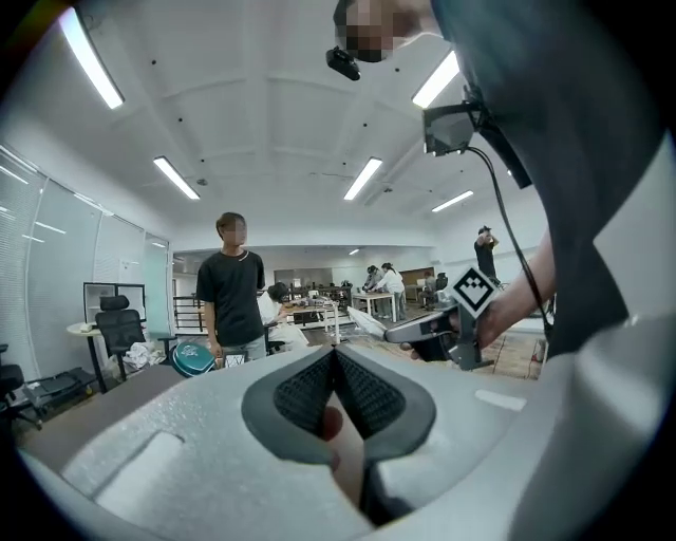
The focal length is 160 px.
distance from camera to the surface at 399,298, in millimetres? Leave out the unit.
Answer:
4242
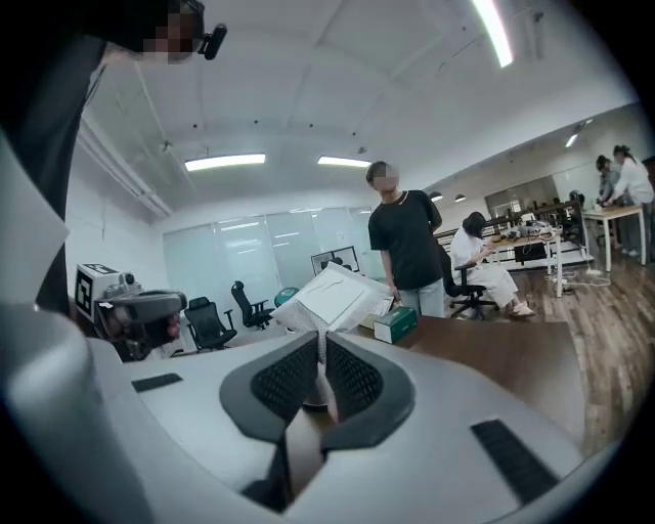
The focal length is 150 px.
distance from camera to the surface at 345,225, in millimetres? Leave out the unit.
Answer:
4080
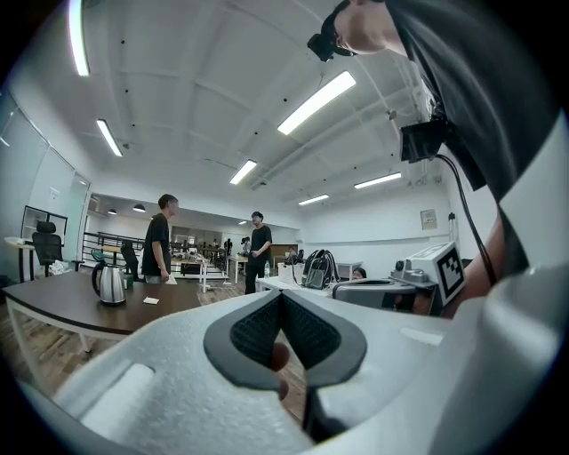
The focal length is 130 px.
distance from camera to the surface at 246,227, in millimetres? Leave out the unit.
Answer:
6724
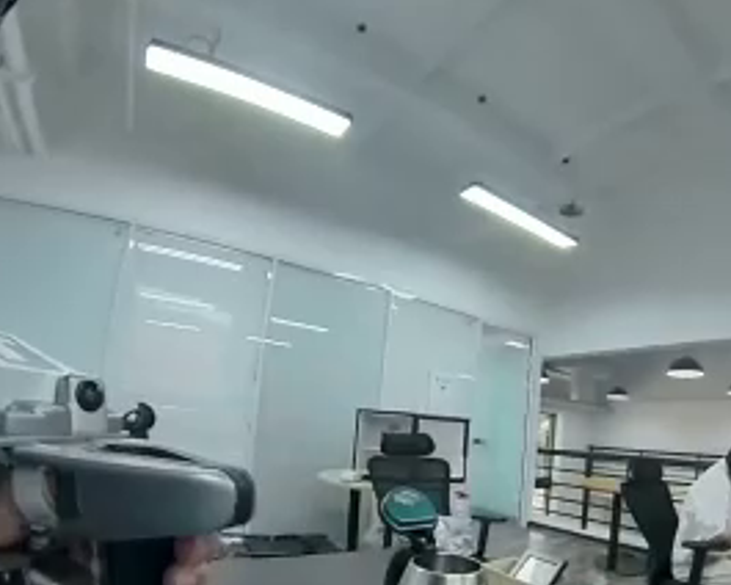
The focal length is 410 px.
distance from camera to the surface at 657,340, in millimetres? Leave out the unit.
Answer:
3548
